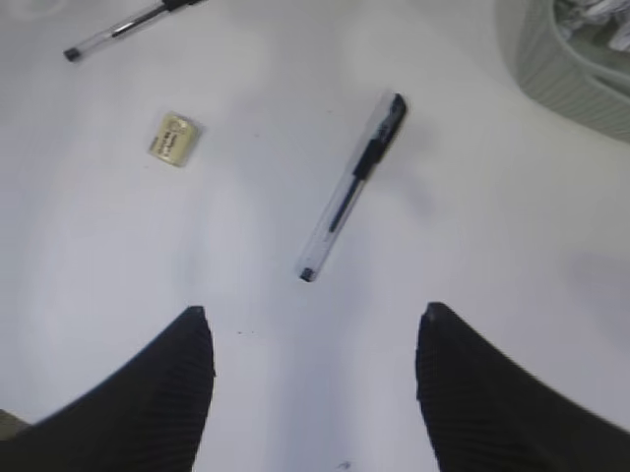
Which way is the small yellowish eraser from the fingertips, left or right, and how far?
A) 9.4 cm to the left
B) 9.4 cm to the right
A
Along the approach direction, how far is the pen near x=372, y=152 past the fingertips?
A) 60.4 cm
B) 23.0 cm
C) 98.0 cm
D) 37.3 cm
B
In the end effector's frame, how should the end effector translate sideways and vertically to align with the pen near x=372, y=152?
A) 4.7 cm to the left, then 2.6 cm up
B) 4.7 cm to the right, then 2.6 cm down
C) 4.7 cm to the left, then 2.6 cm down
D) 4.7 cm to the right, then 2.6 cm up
B
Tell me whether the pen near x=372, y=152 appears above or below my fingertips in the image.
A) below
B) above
B
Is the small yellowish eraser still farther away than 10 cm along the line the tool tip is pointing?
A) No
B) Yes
B
